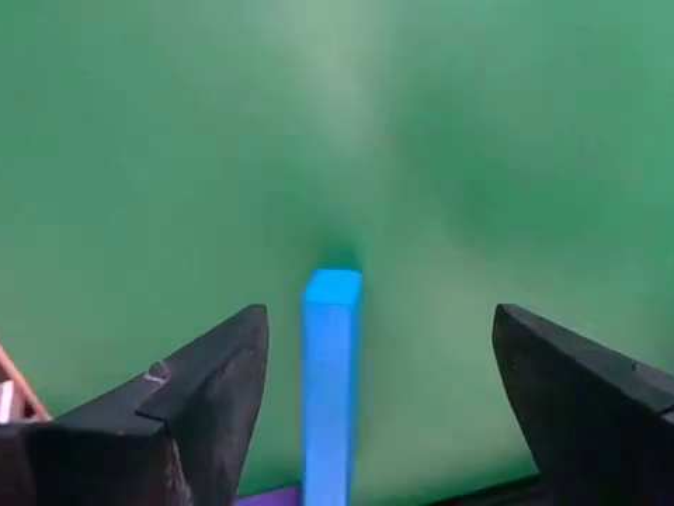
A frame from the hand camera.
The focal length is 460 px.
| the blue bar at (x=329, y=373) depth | 13.4 cm |
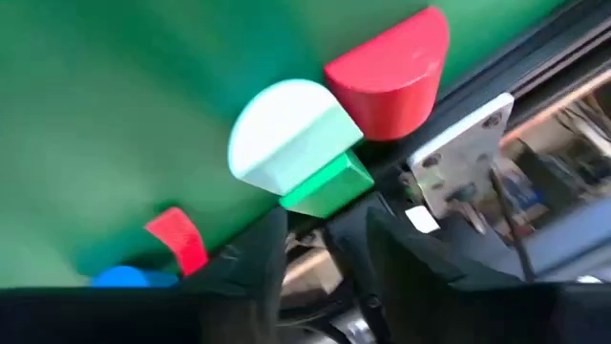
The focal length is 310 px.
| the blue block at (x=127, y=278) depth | 14.0 cm |
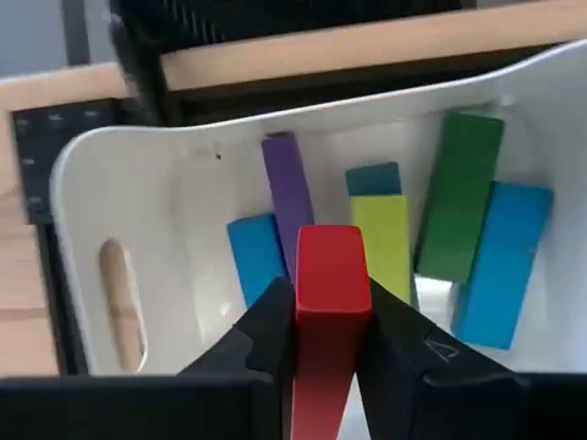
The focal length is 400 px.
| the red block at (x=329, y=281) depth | 8.2 cm |
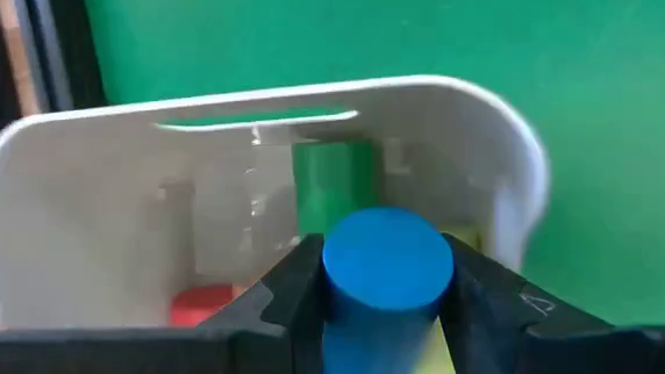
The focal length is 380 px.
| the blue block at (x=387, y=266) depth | 8.3 cm |
